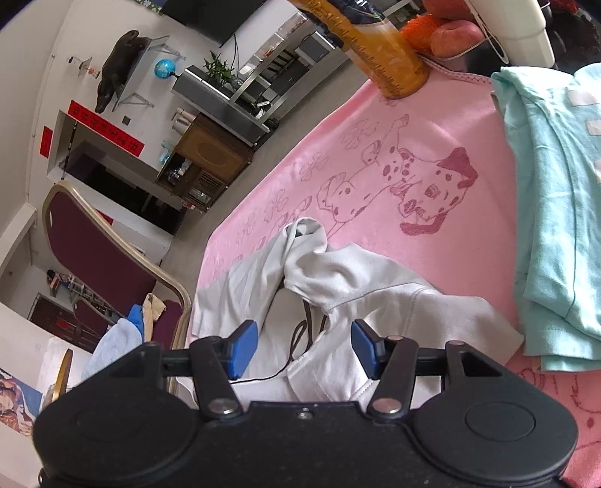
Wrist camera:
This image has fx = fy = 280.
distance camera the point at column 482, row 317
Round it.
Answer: It's 14cm away.
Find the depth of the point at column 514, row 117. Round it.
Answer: I'd estimate 14cm.
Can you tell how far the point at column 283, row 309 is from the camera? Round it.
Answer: The point at column 283, row 309 sits about 31cm away.
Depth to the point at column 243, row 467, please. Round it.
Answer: About 4cm from the camera.
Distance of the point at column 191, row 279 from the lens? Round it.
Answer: Somewhere near 195cm.
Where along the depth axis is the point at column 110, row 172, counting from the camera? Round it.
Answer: The depth is 299cm.
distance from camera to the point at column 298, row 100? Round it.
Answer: It's 203cm away.
